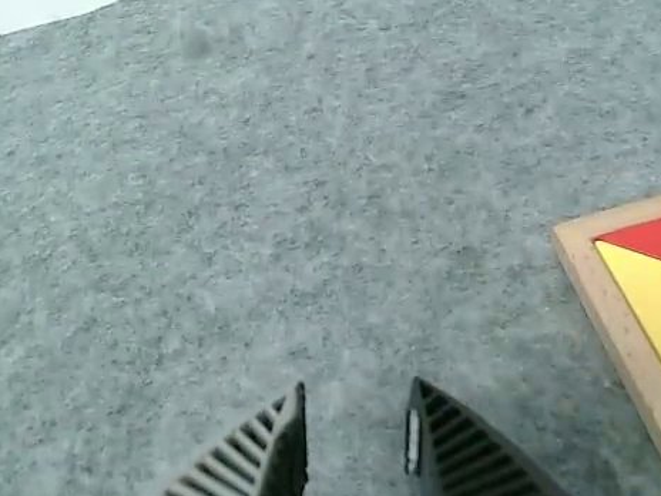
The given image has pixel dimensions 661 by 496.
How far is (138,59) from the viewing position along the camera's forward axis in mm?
312

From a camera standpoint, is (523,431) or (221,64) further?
(221,64)

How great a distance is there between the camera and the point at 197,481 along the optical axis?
9.2 centimetres

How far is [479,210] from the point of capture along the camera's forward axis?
233 mm

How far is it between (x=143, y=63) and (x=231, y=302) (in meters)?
0.145

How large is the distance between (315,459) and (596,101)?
0.559 feet

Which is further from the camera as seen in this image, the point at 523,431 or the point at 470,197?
the point at 470,197

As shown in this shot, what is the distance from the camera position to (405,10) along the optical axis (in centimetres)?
29.2

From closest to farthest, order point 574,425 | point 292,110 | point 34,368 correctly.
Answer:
1. point 574,425
2. point 34,368
3. point 292,110

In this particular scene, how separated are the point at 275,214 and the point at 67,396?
0.094 meters

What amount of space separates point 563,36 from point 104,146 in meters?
0.197

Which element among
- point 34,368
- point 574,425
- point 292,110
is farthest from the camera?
point 292,110

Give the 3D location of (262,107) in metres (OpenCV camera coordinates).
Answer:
(-0.028, -0.059, 0.279)

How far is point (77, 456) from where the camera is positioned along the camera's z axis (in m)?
0.195

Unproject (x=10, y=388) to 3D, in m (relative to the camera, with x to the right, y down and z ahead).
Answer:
(-0.104, 0.046, 0.216)

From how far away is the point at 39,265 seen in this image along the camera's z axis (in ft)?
0.809

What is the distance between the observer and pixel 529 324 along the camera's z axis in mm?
201

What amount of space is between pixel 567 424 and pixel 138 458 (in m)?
0.125

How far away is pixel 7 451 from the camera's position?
0.202 m

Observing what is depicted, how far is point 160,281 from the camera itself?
0.231 meters

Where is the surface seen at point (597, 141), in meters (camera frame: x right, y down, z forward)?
(0.099, -0.039, 0.238)

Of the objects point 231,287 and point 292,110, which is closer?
point 231,287

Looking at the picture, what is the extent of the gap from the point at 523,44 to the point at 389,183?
8.7 centimetres
